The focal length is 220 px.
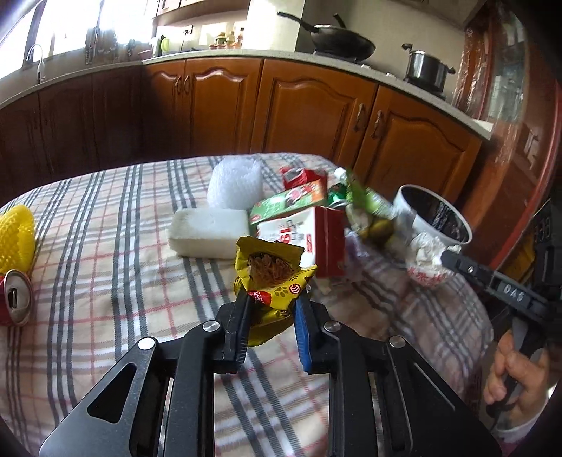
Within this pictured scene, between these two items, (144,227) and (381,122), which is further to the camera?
(381,122)

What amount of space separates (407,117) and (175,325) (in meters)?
0.840

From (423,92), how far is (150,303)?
2.802 feet

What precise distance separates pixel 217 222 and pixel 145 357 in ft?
0.547

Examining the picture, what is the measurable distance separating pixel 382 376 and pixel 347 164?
824mm

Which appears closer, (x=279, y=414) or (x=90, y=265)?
(x=279, y=414)

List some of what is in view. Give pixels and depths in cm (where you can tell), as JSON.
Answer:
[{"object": "torn yellow snack packet", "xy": [270, 278], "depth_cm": 10.8}, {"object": "white foam block", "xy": [207, 231], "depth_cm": 20.1}, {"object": "yellow mesh sleeve", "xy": [16, 238]}, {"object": "crushed red can", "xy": [16, 299]}]

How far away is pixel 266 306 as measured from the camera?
9.8cm

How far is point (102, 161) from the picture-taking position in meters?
1.012

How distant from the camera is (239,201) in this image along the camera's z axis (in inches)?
10.25

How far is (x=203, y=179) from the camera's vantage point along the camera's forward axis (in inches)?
13.11

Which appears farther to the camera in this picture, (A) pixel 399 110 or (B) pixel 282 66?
(B) pixel 282 66

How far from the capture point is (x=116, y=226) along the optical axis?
0.723 feet

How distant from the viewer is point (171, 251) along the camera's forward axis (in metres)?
0.209

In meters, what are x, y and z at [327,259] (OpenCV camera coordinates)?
(0.038, 0.019, 0.143)

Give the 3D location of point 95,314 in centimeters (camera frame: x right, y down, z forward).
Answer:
(-15.6, 7.4, 13.5)

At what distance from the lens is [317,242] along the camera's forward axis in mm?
144

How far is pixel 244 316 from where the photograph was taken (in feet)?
0.282
